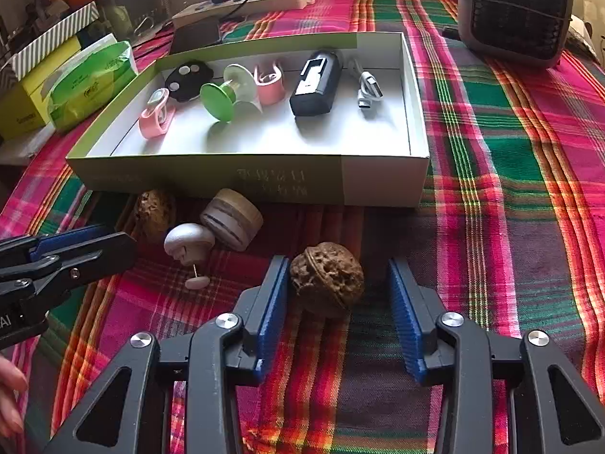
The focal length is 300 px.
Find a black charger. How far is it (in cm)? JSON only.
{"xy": [316, 88], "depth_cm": 18.7}
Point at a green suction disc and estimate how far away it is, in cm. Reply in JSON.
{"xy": [217, 102], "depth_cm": 19.2}
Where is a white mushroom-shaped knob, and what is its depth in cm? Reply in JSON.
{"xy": [188, 242], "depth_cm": 12.0}
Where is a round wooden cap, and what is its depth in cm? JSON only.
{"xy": [231, 219], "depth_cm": 12.5}
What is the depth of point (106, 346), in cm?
10.4
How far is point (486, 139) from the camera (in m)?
0.175
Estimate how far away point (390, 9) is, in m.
0.362
